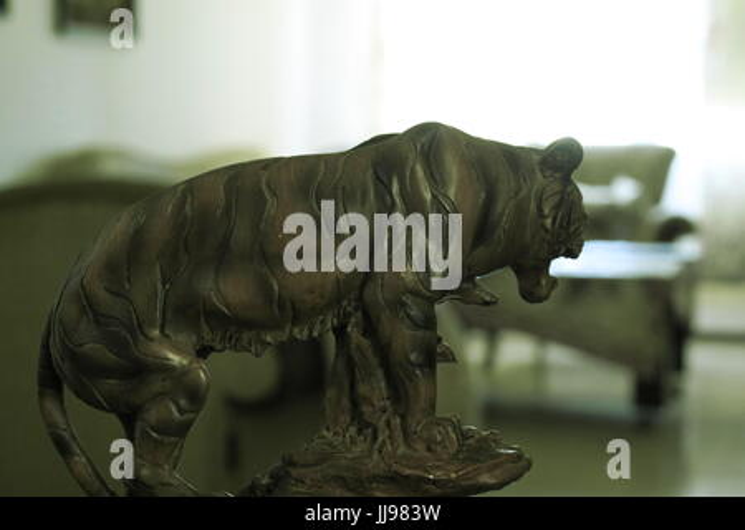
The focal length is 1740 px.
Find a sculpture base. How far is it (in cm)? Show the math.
Position in the image: (393, 471)
Edges: (240, 494), (528, 461)
Size in pixels = √((528 − 240)² + (494 − 461)²) = 290 px
Real size ≈ 19.2 cm
Depth = focal length × real size / size in pixels = 1740 × 19.2 / 290 = 115.2 cm
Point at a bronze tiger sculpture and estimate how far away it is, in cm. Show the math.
Position in the image: (257, 302)
Edges: (38, 386), (580, 207)
Size in pixels = √((580 − 38)² + (386 − 207)²) = 571 px
Real size ≈ 37.3 cm
Depth = focal length × real size / size in pixels = 1740 × 37.3 / 571 = 113.7 cm
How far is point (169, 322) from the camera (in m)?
1.133
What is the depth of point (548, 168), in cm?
114.8
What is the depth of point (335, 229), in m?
1.122
